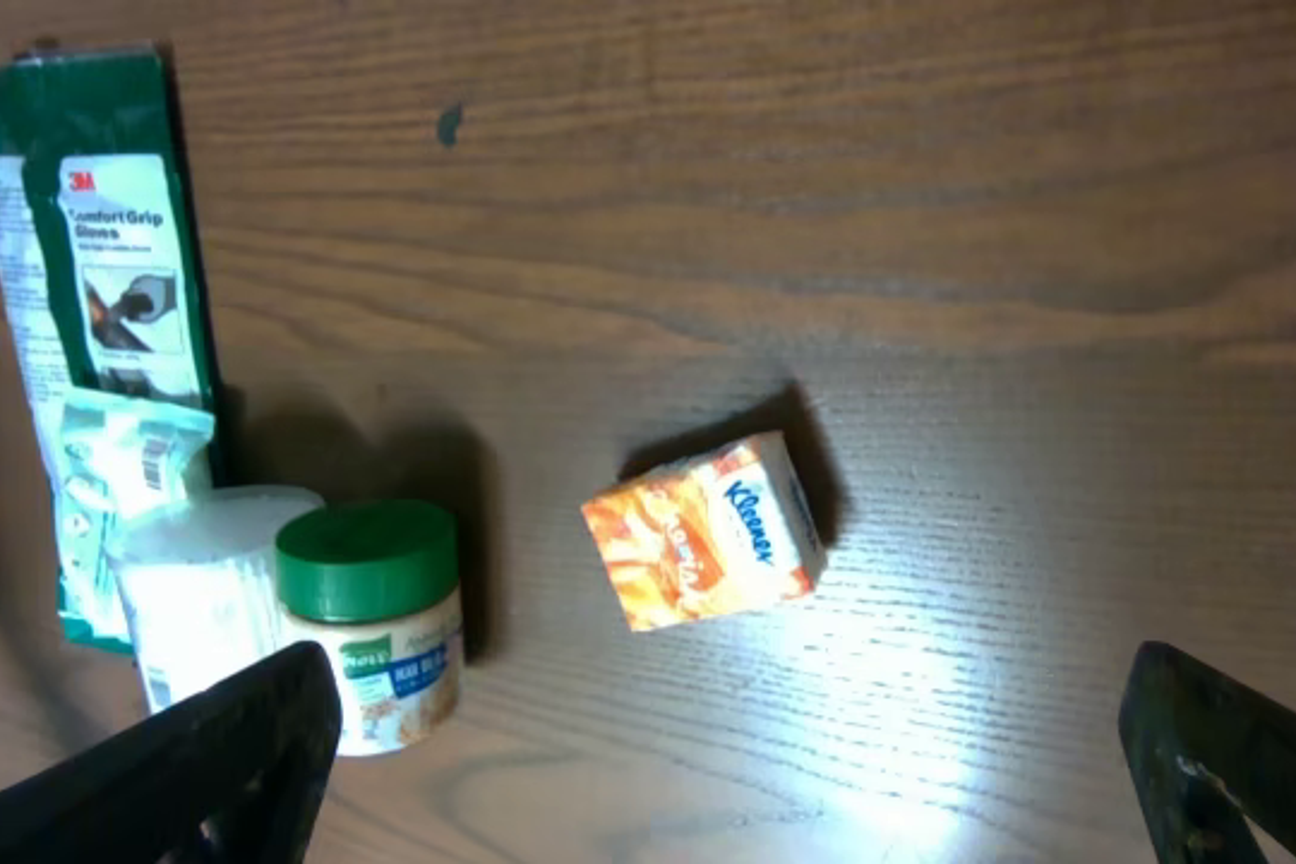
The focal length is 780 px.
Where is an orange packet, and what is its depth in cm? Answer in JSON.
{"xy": [704, 531], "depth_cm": 25.4}
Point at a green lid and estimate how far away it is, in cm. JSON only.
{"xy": [368, 553], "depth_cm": 28.3}
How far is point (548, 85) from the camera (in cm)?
26.8
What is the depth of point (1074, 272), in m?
0.225
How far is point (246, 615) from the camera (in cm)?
30.4
